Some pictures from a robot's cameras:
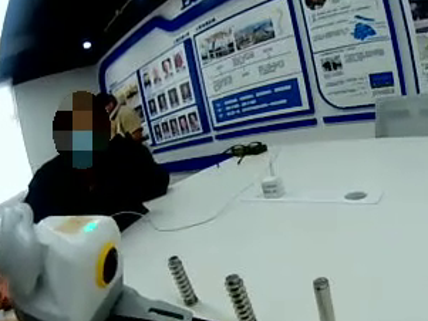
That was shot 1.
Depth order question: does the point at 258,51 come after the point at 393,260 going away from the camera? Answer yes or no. yes
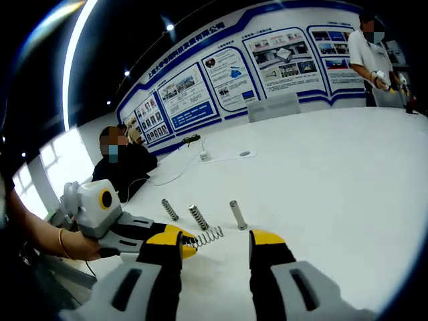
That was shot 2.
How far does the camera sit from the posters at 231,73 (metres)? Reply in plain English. It's 1.84m away.
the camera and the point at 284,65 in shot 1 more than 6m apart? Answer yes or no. no
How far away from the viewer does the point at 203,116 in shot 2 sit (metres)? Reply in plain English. 2.48m.
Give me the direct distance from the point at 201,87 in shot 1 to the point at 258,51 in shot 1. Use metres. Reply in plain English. Just about 0.81m.
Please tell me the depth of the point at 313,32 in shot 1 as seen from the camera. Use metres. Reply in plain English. Around 2.13m.
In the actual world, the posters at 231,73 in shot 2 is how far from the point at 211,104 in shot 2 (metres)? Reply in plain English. Best guess: 0.65m.
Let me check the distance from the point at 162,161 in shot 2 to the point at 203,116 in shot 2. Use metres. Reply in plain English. That's roughly 1.77m.
